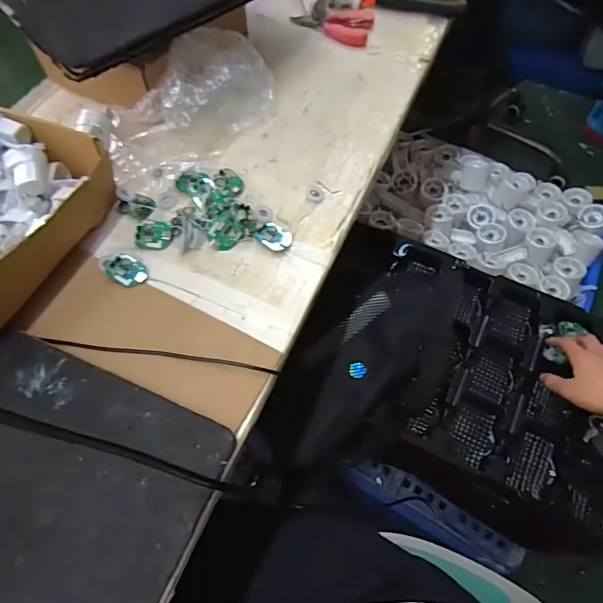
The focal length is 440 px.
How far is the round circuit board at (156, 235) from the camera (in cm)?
44.5
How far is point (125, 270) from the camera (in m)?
0.419
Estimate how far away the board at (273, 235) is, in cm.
44.6
